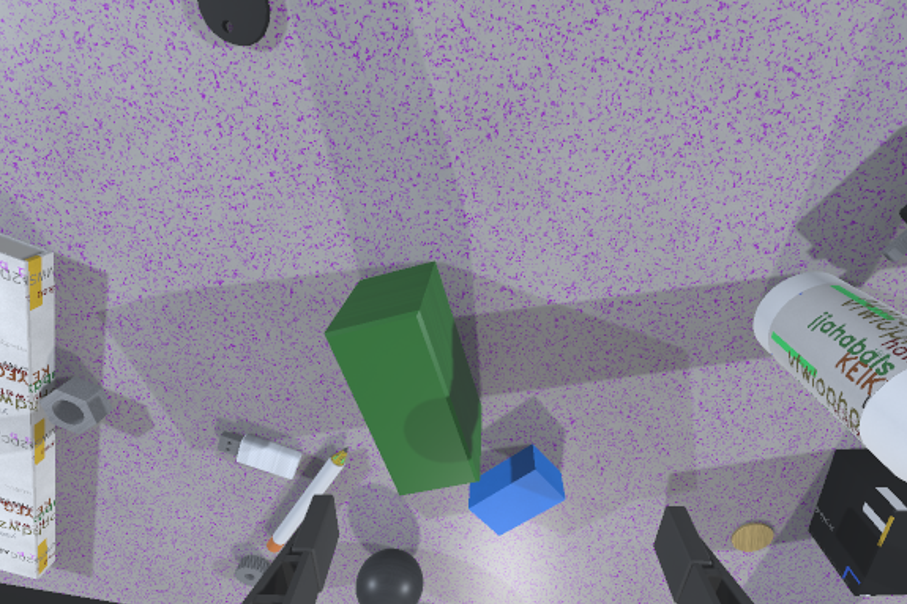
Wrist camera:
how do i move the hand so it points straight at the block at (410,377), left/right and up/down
3.2cm left, 1.1cm up.
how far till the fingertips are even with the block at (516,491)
9.8cm.
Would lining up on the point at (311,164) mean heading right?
No.
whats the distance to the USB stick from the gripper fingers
18.9cm.
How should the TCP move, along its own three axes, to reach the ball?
5.9cm left, 15.1cm down, 8.7cm forward.
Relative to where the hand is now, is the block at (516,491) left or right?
Right.
